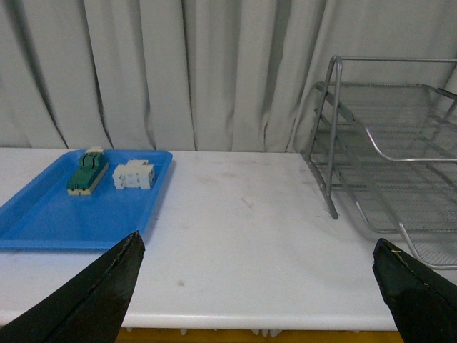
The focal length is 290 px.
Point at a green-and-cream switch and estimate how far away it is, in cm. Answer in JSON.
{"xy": [87, 172], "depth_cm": 60.1}
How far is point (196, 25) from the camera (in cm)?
57.2
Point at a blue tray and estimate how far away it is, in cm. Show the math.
Pixel: (42, 214)
Endpoints: (10, 199), (157, 200)
Apparent span = √((157 - 10)² + (200 - 199)²) = 147 px
Actual span ≈ 26.5 cm
Distance = focal length × actual span / apparent span = 290 × 26.5 / 147 = 52.3 cm
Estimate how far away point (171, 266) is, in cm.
42.2
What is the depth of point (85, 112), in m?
0.683
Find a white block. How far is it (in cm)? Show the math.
Pixel: (133, 175)
Endpoints: (113, 174), (155, 174)
Apparent span = 155 - 113 = 42 px
Actual span ≈ 8.5 cm
Distance = focal length × actual span / apparent span = 290 × 8.5 / 42 = 58.7 cm
